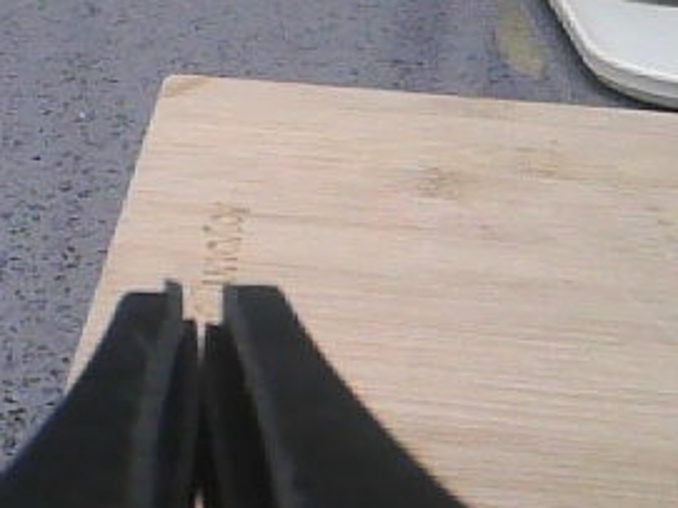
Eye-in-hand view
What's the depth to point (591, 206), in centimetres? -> 32.9 cm
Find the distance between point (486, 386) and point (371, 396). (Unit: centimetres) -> 2.4 cm
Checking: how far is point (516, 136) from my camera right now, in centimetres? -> 36.3 cm
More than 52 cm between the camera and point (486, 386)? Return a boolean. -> false
